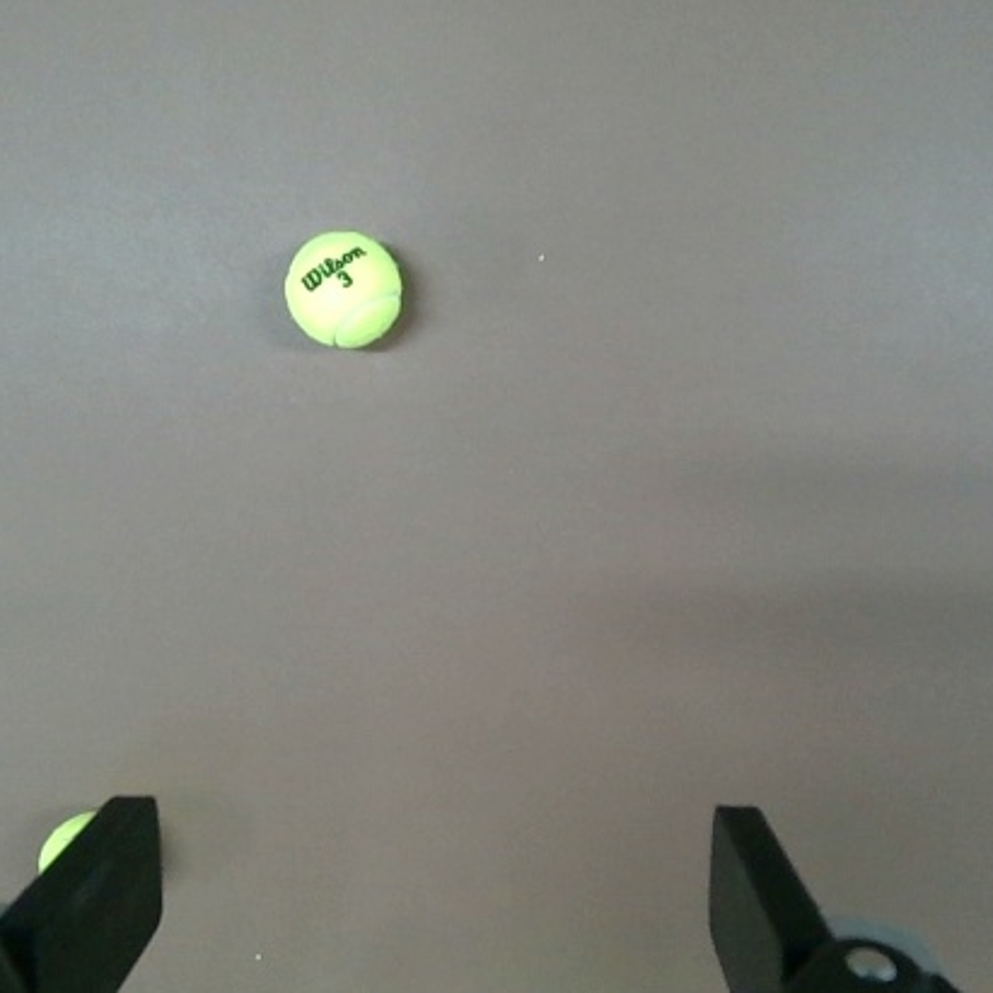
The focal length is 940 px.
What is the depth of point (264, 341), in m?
0.601
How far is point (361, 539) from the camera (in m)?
0.620
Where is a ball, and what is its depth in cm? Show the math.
Pixel: (346, 281)
Edge pixels: (286, 289), (399, 289)
Size in the image = 399 − 286 = 113 px
Real size ≈ 6.6 cm
Distance = focal length × real size / size in the image = 940 × 6.6 / 113 = 54.9 cm
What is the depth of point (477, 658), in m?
0.632
